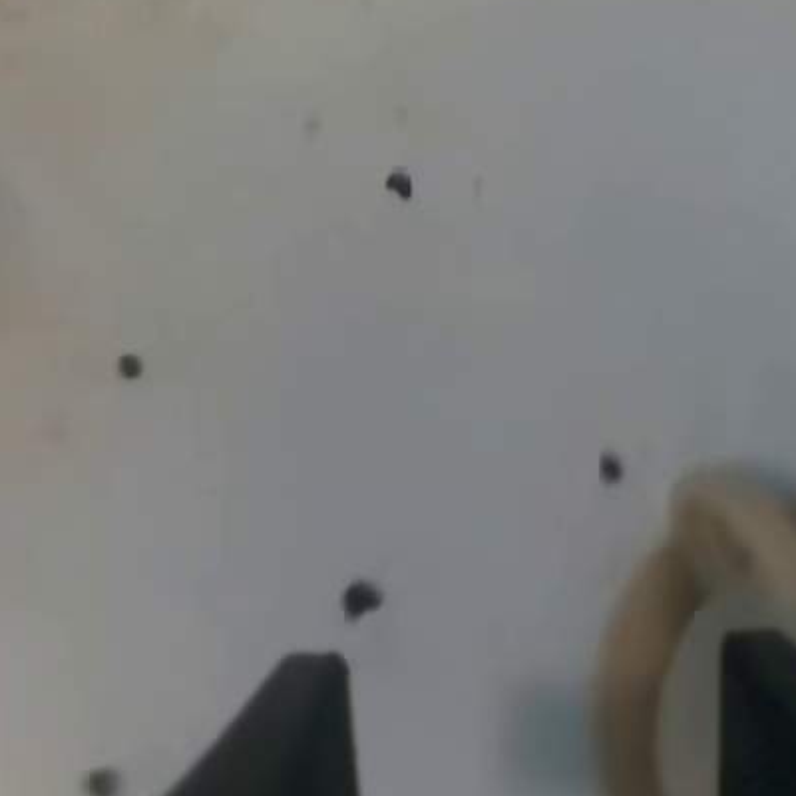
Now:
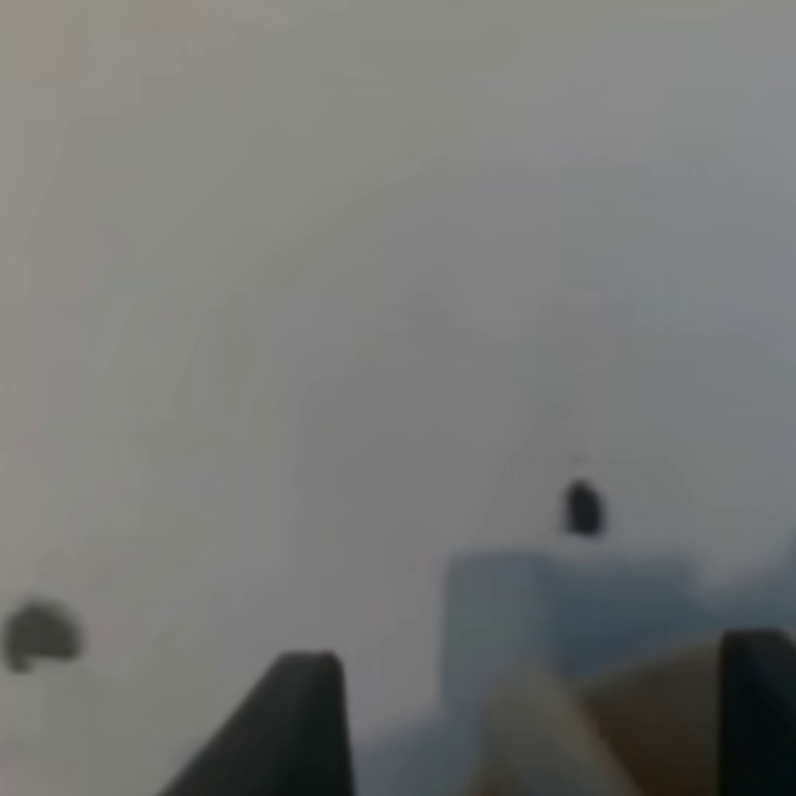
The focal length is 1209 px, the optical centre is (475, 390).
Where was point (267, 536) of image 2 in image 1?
[446, 508]
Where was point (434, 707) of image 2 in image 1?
[555, 574]
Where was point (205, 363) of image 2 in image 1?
[392, 432]
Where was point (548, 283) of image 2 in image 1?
[546, 349]
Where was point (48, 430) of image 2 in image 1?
[326, 485]
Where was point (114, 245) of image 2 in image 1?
[334, 388]
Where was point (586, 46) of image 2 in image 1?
[530, 235]
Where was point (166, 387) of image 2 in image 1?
[376, 449]
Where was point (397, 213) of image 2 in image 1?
[463, 336]
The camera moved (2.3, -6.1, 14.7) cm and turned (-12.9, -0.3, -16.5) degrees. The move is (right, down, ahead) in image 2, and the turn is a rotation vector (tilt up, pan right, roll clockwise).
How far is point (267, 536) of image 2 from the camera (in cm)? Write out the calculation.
In image 1: (446, 508)
Lens distortion: small
Without the rotation = (446, 508) rotated by (12.9, 0.3, 16.5) degrees = (459, 226)
Disparity in y = 226 - 536 = -310 px
Pixels from centre = 226 - 390 = -164 px
Depth = (focal length × move down - pixels from centre × move ahead) / disparity = (1209 × (-6.1) - (-164) × 14.7) / (-310) = (-7374.9 - (-2410.8)) / (-310) = -4964.1 / (-310) = 16.0 cm
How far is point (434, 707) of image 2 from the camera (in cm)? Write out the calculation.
In image 1: (555, 574)
Lens distortion: small
Without the rotation = (555, 574) rotated by (12.9, 0.3, 16.5) degrees = (544, 320)
Disparity in y = 320 - 707 = -387 px
Pixels from centre = 320 - 390 = -70 px
Depth = (focal length × move down - pixels from centre × move ahead) / disparity = (1209 × (-6.1) - (-70) × 14.7) / (-387) = (-7374.9 - (-1029)) / (-387) = -6345.9 / (-387) = 16.4 cm
